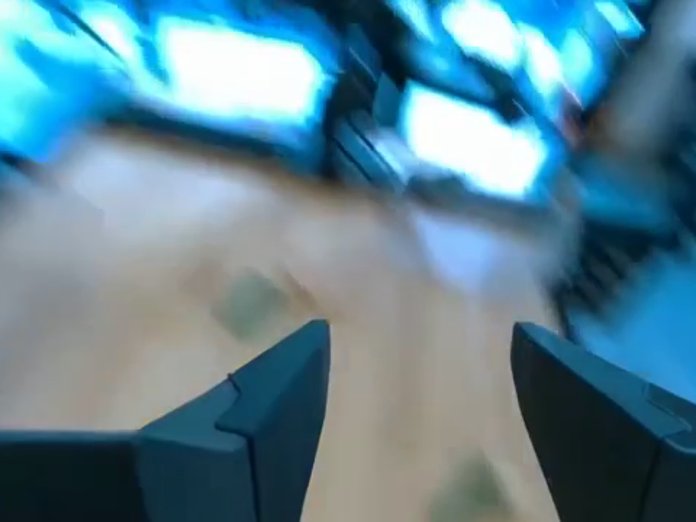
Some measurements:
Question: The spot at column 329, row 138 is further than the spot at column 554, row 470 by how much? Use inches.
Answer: 26.3 in

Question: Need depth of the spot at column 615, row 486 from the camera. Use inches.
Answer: 2.5 in

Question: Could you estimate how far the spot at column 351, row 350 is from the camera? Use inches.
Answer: 21.3 in

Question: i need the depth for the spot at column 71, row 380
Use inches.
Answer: 18.0 in

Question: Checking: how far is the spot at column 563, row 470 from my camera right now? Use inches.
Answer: 3.1 in

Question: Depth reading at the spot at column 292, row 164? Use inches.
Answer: 31.6 in

